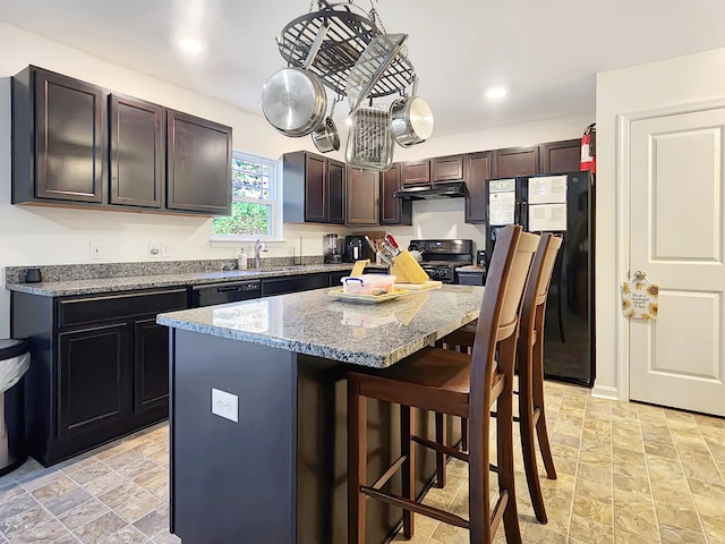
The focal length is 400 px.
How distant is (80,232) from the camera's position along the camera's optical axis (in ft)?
9.19

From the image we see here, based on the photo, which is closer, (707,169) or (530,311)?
(530,311)

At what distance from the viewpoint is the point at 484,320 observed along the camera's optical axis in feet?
3.69

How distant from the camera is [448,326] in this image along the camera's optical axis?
1312mm

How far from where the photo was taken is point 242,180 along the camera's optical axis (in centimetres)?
407

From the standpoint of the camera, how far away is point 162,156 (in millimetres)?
2924

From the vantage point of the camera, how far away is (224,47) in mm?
2725

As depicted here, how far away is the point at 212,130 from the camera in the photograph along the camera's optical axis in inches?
129

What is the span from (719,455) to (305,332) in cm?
260

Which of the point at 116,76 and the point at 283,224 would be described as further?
the point at 283,224

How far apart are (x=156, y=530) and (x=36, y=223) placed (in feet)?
6.89

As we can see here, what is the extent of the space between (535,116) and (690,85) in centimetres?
148

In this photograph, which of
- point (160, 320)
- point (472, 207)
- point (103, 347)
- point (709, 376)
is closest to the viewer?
point (160, 320)

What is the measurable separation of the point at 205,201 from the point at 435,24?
214cm

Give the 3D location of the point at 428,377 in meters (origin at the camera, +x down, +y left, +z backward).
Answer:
(0.36, -0.22, -1.33)

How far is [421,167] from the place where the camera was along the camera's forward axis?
4730 mm

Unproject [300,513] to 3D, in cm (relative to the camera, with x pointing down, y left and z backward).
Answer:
(71, 18, -116)

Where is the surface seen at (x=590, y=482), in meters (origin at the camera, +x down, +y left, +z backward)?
(1.06, -1.15, -2.00)

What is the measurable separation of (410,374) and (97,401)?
203cm

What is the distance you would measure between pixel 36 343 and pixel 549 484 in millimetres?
2880

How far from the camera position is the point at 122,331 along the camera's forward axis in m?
2.43

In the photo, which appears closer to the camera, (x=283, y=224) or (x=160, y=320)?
(x=160, y=320)

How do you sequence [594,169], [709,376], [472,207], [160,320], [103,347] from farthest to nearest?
[472,207] → [594,169] → [709,376] → [103,347] → [160,320]
